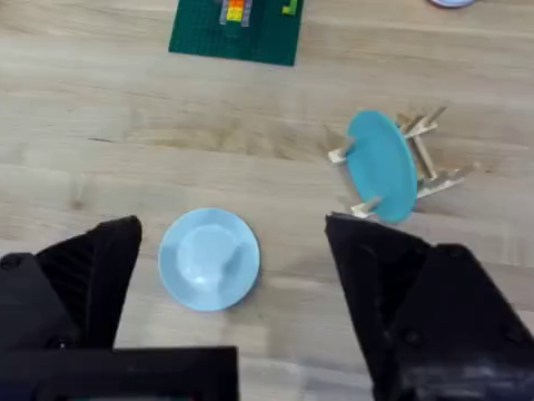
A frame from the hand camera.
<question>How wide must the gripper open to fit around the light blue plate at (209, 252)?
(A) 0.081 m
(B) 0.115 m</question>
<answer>B</answer>
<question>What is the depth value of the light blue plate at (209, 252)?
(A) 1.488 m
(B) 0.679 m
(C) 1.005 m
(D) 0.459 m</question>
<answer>D</answer>
